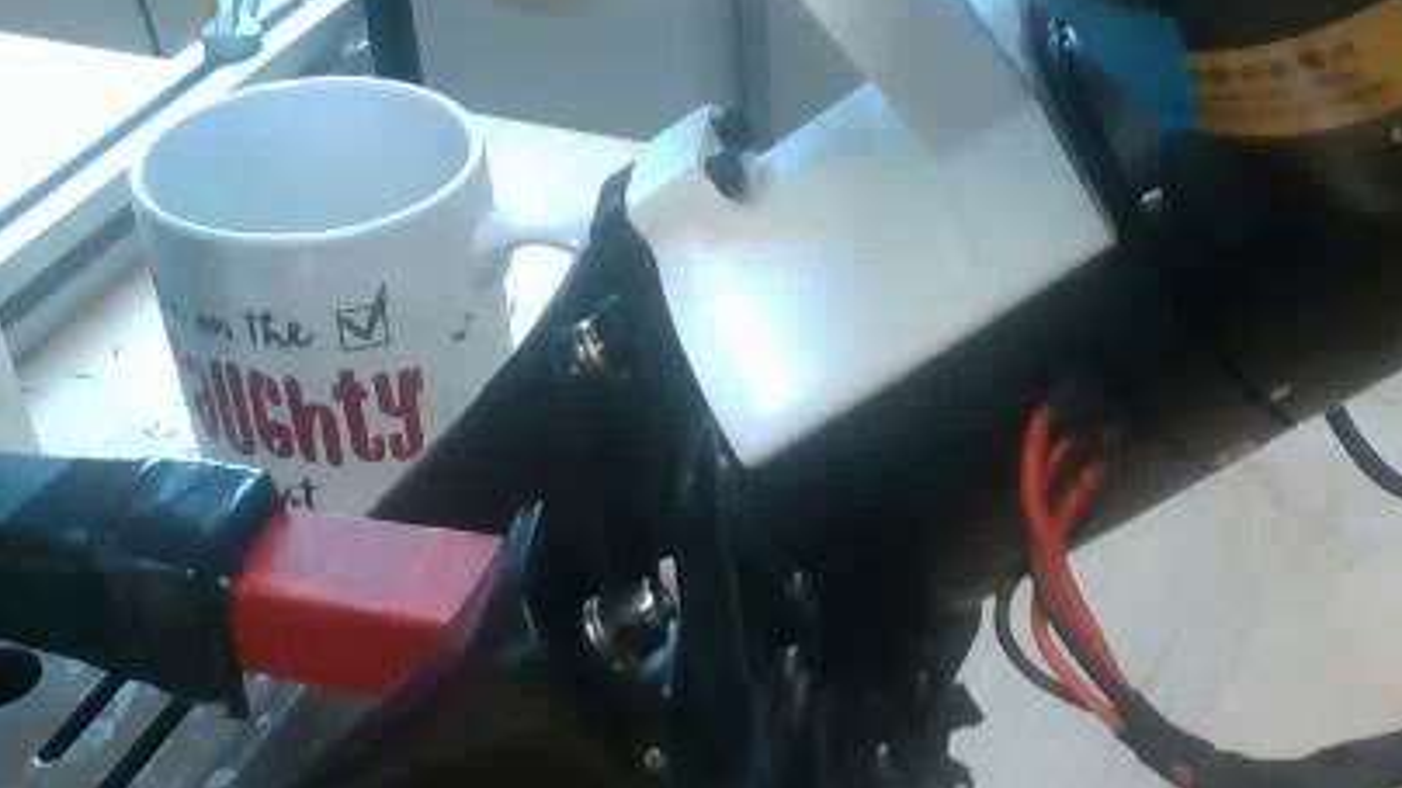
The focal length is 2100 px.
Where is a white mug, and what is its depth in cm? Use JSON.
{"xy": [327, 241], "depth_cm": 46.3}
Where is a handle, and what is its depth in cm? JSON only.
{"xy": [88, 557], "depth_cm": 28.0}
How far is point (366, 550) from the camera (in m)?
0.280
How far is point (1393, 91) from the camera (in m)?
0.206
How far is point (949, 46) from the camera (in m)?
0.230
